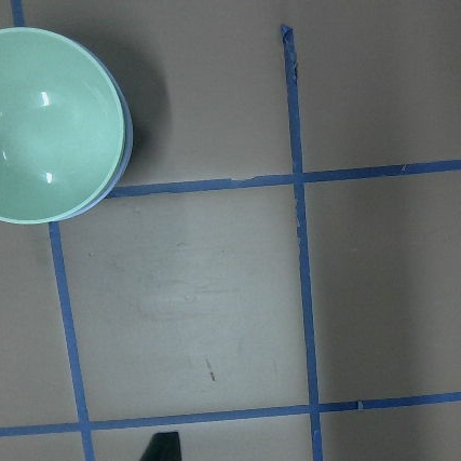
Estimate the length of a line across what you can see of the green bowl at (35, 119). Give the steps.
Physical span ≈ 14.8 cm
Edge pixels: (34, 28), (34, 222)
Span in pixels = 222 − 28 = 194 px
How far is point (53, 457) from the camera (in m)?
0.528
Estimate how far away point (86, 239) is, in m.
0.487
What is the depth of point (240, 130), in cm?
47.0
